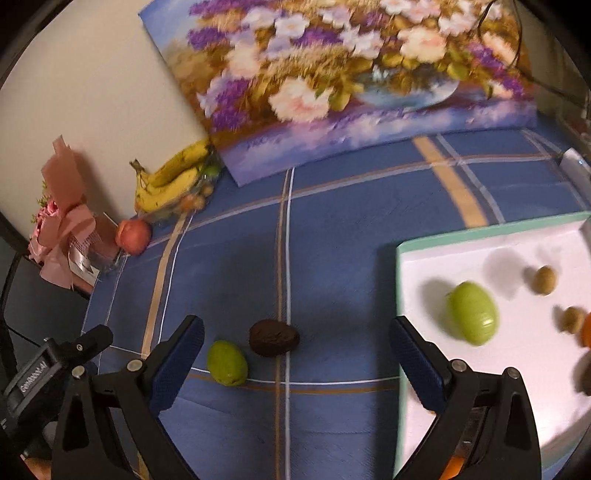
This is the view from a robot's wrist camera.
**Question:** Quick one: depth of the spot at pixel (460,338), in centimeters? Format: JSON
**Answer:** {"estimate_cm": 13.6}

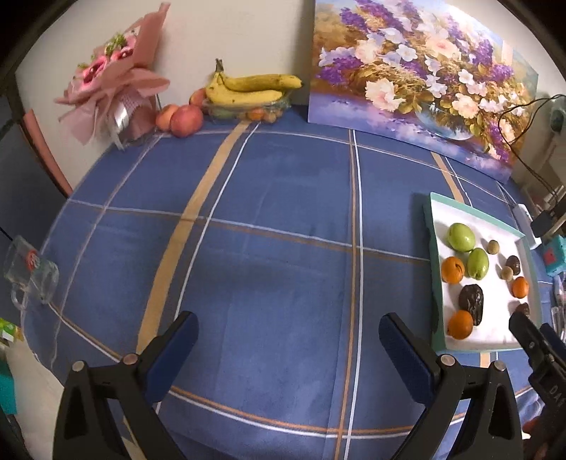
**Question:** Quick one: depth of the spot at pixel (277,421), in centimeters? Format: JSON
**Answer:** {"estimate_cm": 16.1}

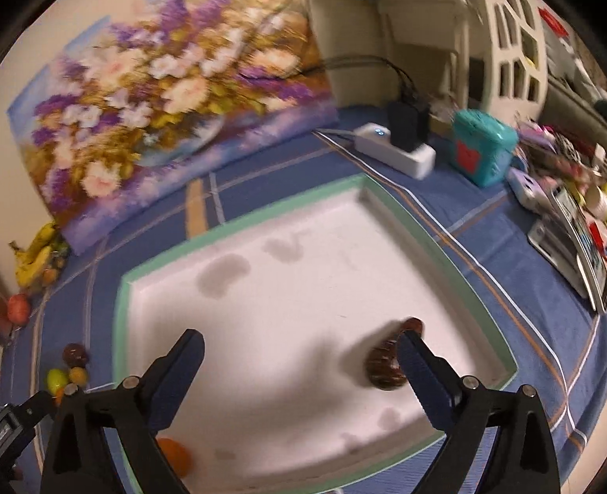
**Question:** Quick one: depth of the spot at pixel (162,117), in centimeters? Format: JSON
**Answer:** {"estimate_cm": 29.8}

